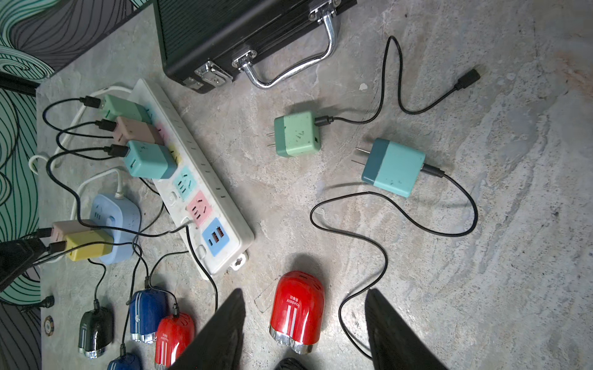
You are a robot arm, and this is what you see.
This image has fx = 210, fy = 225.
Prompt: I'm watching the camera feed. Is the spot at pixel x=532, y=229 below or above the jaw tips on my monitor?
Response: above

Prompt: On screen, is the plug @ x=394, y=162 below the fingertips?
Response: no

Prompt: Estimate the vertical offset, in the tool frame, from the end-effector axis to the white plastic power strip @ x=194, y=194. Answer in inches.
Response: 1.9 down

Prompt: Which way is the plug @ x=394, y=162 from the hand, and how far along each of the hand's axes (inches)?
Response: 3.2 right, then 0.7 up, then 4.5 forward

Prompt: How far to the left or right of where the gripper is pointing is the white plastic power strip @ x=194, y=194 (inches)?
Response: 5.6 left

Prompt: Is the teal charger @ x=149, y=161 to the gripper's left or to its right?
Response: left

